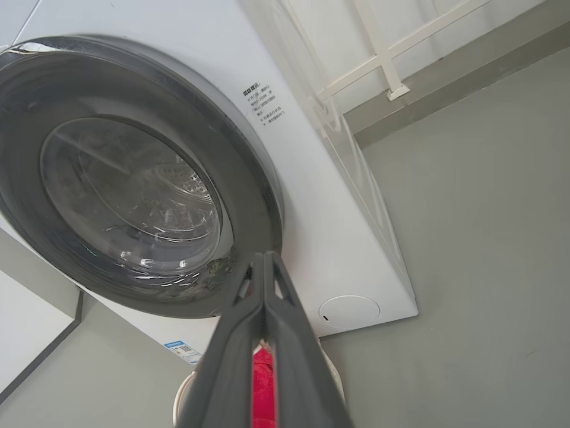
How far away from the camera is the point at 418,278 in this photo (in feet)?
1.919

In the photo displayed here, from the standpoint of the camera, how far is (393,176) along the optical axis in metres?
0.871

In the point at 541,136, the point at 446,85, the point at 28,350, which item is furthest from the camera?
the point at 28,350

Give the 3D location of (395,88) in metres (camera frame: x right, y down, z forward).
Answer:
(0.369, -0.421, 1.020)

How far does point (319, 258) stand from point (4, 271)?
5.199ft

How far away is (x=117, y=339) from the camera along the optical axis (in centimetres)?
109.8

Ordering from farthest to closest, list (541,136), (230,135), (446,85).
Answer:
(446,85), (541,136), (230,135)

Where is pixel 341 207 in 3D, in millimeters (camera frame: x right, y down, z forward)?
(71, -9, 389)

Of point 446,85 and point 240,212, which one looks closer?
point 240,212

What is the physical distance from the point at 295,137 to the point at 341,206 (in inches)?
4.35

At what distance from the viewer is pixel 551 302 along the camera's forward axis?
44.1cm

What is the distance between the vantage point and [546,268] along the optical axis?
1.573 feet

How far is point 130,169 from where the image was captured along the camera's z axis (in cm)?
41.6

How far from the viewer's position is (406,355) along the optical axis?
19.59 inches

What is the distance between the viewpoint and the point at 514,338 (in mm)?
435

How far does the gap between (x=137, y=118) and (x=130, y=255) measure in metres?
0.292

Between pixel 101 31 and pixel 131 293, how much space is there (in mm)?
411

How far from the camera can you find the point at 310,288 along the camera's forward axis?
0.496 metres

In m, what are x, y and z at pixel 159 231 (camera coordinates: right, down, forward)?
(-0.222, 0.031, 0.494)

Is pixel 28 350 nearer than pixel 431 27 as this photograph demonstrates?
No

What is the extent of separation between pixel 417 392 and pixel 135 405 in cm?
74.1

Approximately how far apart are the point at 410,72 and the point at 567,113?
52.3cm

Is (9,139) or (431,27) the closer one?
(9,139)
